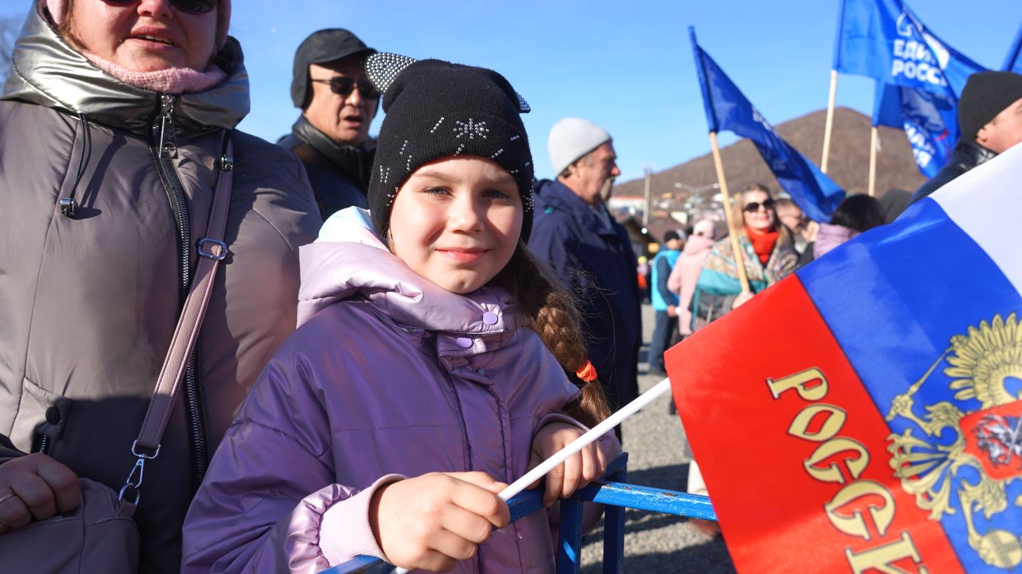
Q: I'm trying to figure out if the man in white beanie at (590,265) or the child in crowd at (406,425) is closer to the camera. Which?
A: The child in crowd
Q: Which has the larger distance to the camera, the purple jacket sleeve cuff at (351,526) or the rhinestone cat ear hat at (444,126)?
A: The rhinestone cat ear hat
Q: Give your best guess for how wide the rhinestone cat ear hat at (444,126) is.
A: 19.5 centimeters
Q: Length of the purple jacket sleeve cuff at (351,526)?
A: 11.2 centimeters
